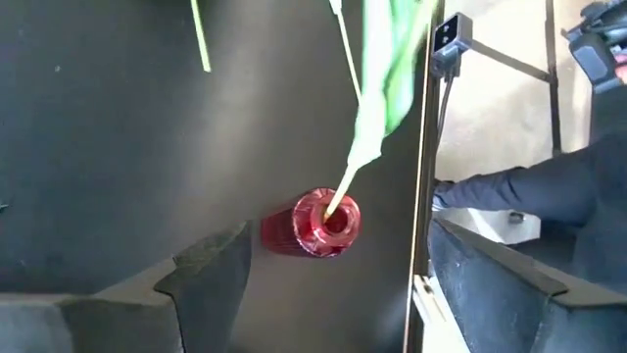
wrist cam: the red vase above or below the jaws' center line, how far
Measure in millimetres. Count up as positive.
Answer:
-56
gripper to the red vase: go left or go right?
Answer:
left
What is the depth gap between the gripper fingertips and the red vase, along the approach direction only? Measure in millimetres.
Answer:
97
